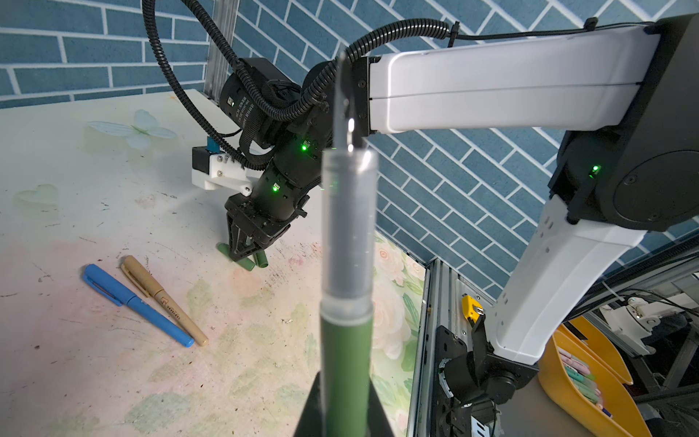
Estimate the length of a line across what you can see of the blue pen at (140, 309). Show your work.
Real span: about 13.6 cm
Edges: (85, 269), (190, 346)
Span in pixels = sqrt((190 - 85)^2 + (346 - 269)^2) = 130 px
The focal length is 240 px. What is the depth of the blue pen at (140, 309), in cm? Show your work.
Distance from the camera = focal length * real span / span in pixels = 240 * 13.6 / 130 = 25.1 cm
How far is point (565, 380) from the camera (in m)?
0.517
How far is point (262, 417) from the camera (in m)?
0.272
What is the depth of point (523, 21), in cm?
38.6
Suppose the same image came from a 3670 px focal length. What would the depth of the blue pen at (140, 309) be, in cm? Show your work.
Distance from the camera = focal length * real span / span in pixels = 3670 * 13.6 / 130 = 383.9 cm
